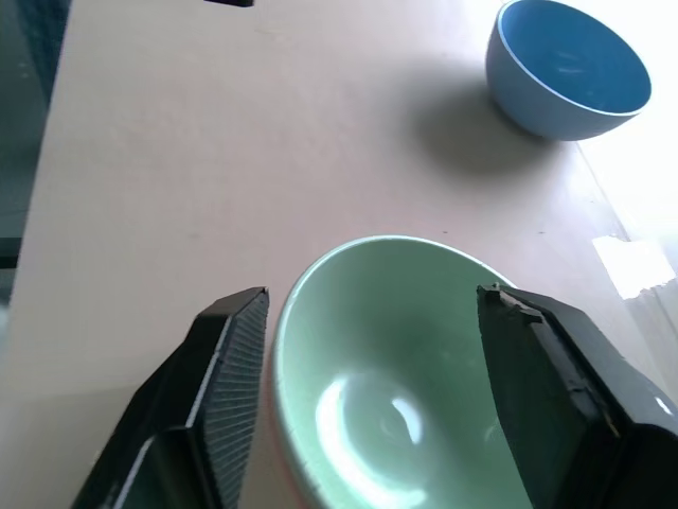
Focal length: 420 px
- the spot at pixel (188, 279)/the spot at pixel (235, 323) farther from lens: the spot at pixel (188, 279)
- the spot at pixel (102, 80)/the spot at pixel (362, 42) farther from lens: the spot at pixel (362, 42)
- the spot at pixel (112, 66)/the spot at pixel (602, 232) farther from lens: the spot at pixel (602, 232)
